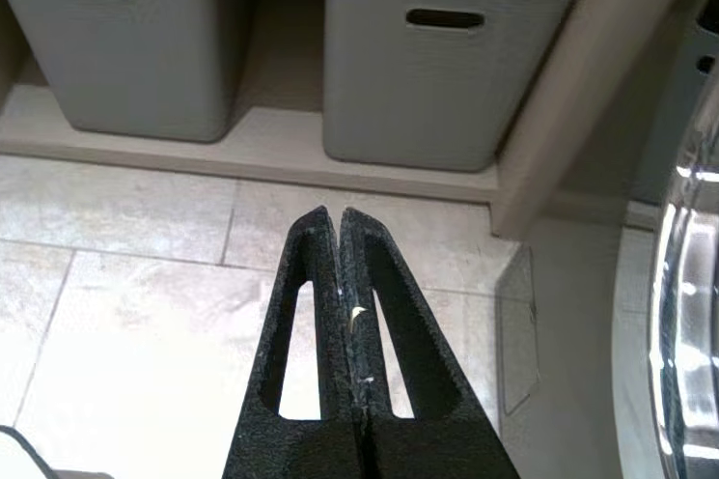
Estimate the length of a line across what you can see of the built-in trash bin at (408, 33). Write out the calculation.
Physical span ~ 23.5 cm
Edges: (325, 32), (552, 36)
Span in the image = sqrt((552 - 325)**2 + (36 - 32)**2) = 227 px
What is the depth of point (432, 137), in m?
0.793
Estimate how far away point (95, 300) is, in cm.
79.9
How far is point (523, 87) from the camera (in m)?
0.704
